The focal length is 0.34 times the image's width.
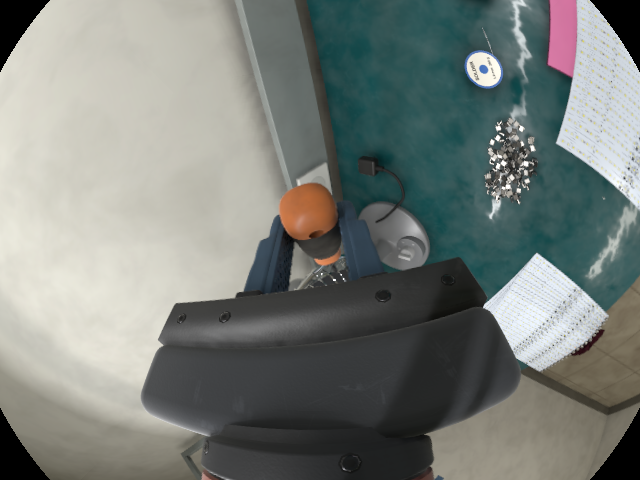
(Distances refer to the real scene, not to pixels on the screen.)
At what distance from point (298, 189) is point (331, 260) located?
90mm

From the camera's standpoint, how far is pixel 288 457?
2.3cm

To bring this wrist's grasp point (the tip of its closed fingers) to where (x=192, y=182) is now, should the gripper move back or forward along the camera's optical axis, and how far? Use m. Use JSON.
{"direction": "forward", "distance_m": 0.155}

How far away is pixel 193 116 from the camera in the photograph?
261 mm

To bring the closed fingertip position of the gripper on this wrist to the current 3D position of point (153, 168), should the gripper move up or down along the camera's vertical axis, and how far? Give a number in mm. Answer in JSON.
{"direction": "up", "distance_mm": 93}

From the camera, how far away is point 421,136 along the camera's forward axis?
0.326m

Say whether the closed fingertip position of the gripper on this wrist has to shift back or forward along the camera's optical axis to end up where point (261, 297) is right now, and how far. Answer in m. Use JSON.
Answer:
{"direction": "back", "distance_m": 0.084}

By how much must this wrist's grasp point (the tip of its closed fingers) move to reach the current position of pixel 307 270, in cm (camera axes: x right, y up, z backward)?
(-3.3, -10.4, -48.6)

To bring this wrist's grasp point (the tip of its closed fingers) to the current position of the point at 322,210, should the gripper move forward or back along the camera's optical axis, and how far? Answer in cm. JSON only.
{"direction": "back", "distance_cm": 4.0}

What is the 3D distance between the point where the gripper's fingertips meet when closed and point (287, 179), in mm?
274

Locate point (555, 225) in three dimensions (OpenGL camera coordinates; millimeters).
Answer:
(395, 24, -209)

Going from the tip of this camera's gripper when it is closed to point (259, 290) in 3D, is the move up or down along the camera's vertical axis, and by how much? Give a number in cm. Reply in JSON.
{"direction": "down", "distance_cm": 3.5}

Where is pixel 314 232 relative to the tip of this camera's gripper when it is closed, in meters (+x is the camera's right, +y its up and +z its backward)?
(0.000, -0.010, 0.026)

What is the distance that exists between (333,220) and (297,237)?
2.2 centimetres

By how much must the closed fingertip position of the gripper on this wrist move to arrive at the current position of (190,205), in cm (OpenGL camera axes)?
(-21.5, 4.4, -16.8)

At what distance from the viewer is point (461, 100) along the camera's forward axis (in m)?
0.234

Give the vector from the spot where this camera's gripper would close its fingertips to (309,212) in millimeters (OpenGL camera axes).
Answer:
(-2, 0, 41)

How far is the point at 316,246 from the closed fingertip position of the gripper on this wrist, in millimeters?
23

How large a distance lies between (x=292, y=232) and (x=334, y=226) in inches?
0.97

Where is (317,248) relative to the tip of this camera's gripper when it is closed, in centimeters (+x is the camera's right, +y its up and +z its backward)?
(0.2, -2.0, 1.0)
